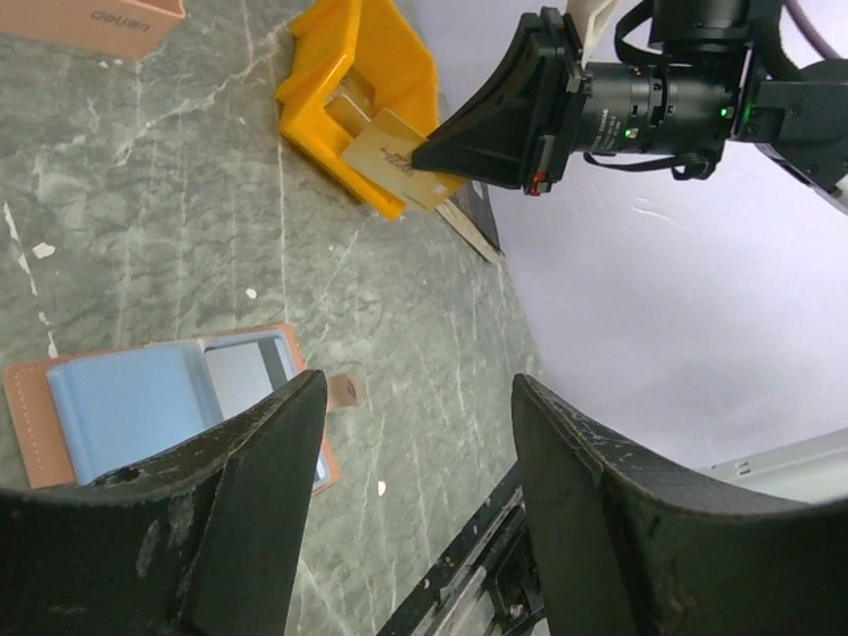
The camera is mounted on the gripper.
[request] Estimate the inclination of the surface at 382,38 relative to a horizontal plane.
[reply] Approx. 85 degrees
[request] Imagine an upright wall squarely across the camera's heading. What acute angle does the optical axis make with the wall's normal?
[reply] Approx. 29 degrees
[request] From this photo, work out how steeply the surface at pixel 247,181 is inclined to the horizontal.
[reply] Approx. 0 degrees
